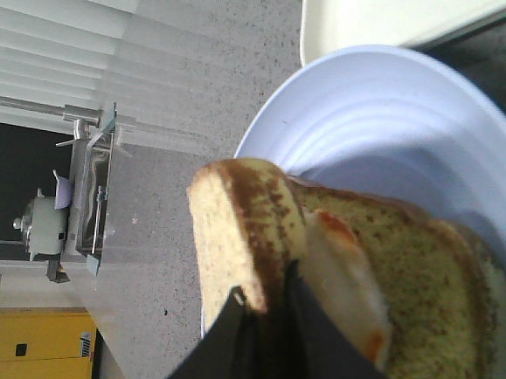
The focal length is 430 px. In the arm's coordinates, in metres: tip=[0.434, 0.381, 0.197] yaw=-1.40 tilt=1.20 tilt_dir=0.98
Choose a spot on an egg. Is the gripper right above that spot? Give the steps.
Egg: at (335, 262)
Where the gripper would land: (373, 319)
Error right in the image ≈ -0.001 m
Error up in the image ≈ 0.017 m
Image right, in the arm's axes = (cos(yaw), sin(yaw)) = (cos(-1.40), sin(-1.40)) = (0.170, -0.985)
Image up, in the arm's axes = (-sin(yaw), cos(yaw)) = (0.985, 0.170)
Move = error right × image right + error up × image up = -0.001 × (0.170, -0.985) + 0.017 × (0.985, 0.170) = (0.017, 0.004) m
New position = tip + move = (0.434, 0.381) + (0.017, 0.004) = (0.451, 0.385) m
Length of the move = √(0.017² + 0.004²) = 0.017 m
Lined up (within 0.02 m)? 0.017 < 0.02, so yes
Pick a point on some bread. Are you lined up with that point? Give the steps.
Bread: at (238, 223)
Where the gripper would land: (373, 319)
Error right in the image ≈ 0.015 m (measured in the arm's xy plane; from this camera angle, the point appears left of the landing spot)
Error up in the image ≈ 0.021 m
Image right, in the arm's axes = (cos(yaw), sin(yaw)) = (cos(-1.40), sin(-1.40)) = (0.170, -0.985)
Image up, in the arm's axes = (-sin(yaw), cos(yaw)) = (0.985, 0.170)
Move = error right × image right + error up × image up = 0.015 × (0.170, -0.985) + 0.021 × (0.985, 0.170) = (0.023, -0.011) m
New position = tip + move = (0.434, 0.381) + (0.023, -0.011) = (0.457, 0.370) m
Length of the move = √(0.023² + (-0.011)²) = 0.025 m
Lined up (within 0.02 m)? 0.025 ≥ 0.02, so no
